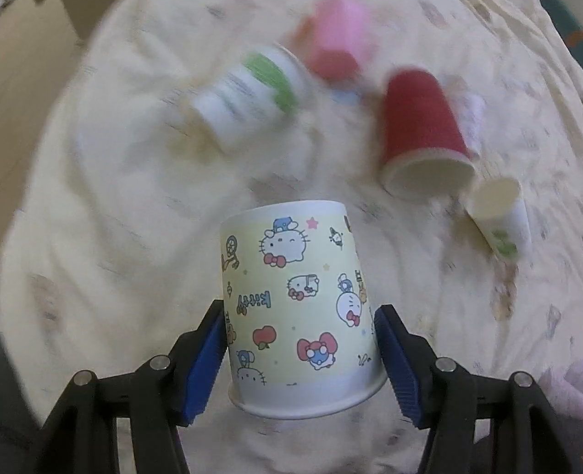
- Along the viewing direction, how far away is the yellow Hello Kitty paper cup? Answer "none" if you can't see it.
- 8.6 centimetres
